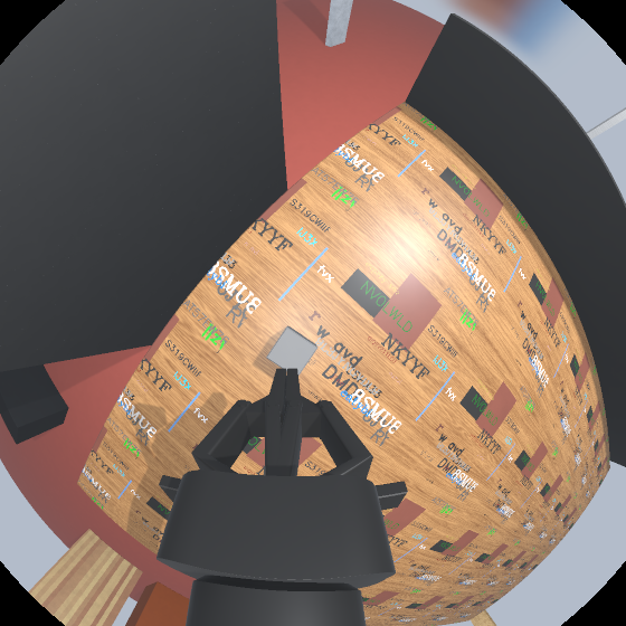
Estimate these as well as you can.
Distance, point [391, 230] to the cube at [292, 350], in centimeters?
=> 21.1cm
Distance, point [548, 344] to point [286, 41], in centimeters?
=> 273.9cm
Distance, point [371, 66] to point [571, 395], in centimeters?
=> 242.2cm
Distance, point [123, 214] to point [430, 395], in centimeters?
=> 73.8cm
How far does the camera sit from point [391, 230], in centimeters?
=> 32.2cm
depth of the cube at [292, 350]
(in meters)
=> 0.270m
